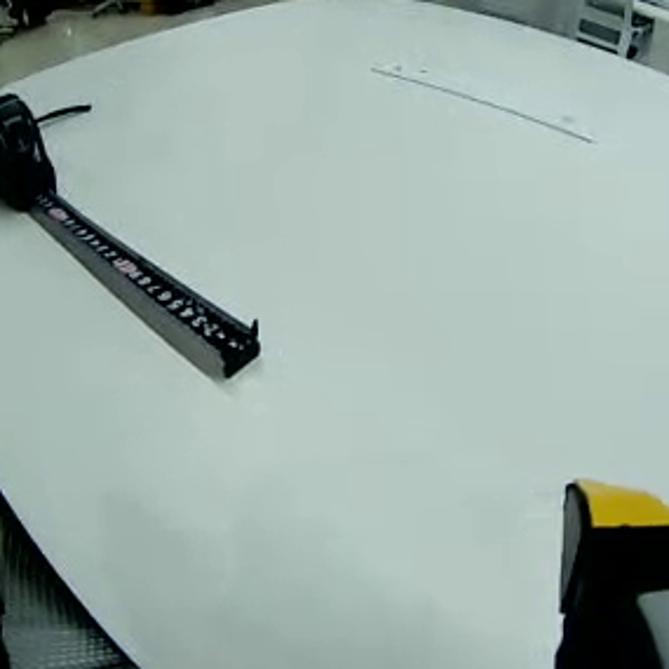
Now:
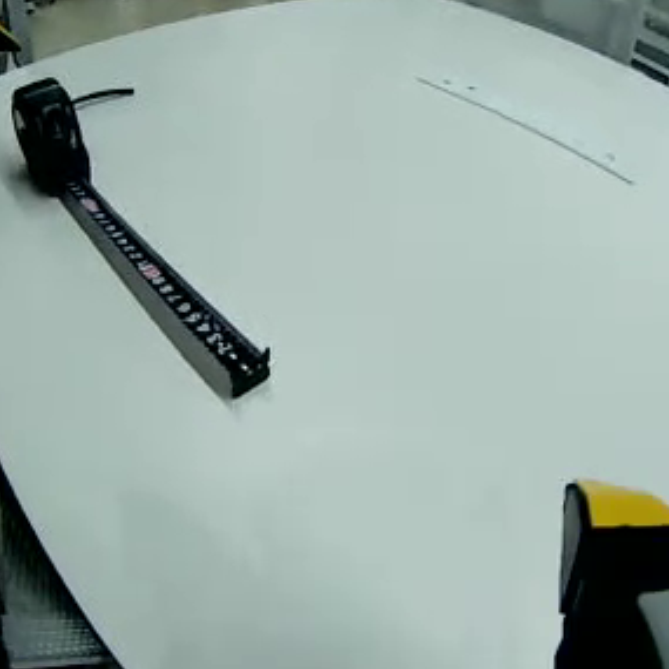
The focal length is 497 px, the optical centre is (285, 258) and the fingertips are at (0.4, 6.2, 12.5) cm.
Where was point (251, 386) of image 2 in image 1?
[243, 363]
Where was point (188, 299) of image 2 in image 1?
[168, 287]
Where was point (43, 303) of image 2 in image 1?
[19, 310]
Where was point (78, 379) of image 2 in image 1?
[62, 378]
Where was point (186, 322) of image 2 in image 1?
[169, 309]
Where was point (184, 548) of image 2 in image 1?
[192, 536]
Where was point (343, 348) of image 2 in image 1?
[331, 319]
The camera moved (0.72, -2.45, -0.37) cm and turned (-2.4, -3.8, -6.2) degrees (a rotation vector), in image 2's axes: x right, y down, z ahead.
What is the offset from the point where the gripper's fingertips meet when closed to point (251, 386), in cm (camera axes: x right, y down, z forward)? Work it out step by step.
In image 1: (243, 363)
Lens distortion: small
Corrected for the turn = (243, 363) rotated by (2.4, 3.8, 6.2) degrees = (266, 338)
Disparity in y = 338 - 386 = -48 px
Pixels from centre = 338 - 258 = 80 px
Depth = (focal length * move down - pixels from centre * move ahead) / disparity = (497 * (-2.45) - 80 * (-0.37)) / (-48) = (-1217.65 - (-29.6)) / (-48) = -1188.05 / (-48) = 24.8 cm
Right of the camera ~ -1.8 cm
Down from the camera ~ 6.5 cm
From the fingertips = (right, down, depth) - fingertips = (-1.8, 6.5, 24.8) - (0.4, 6.2, 12.5) = (-2.2, 0.3, 12.3) cm
Between the fingers? no
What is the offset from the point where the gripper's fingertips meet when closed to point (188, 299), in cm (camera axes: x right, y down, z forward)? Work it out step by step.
In image 1: (168, 287)
Lens distortion: small
Corrected for the turn = (168, 287) rotated by (2.4, 3.8, 6.2) degrees = (201, 255)
Disparity in y = 255 - 299 = -44 px
Pixels from centre = 255 - 258 = -3 px
Depth = (focal length * move down - pixels from centre * move ahead) / disparity = (497 * (-2.45) - (-3) * (-0.37)) / (-44) = (-1217.65 - 1.11) / (-44) = -1218.76 / (-44) = 27.7 cm
Right of the camera = (x - centre x) * depth / focal length = (188 - 285) * 27.7 / 497 = -5.4 cm
Down from the camera = (y - centre y) * depth / focal length = (299 - 258) * 27.7 / 497 = 2.3 cm
From the fingertips = (right, down, depth) - fingertips = (-5.4, 2.3, 27.7) - (0.4, 6.2, 12.5) = (-5.8, -3.9, 15.2) cm
Between the fingers? no
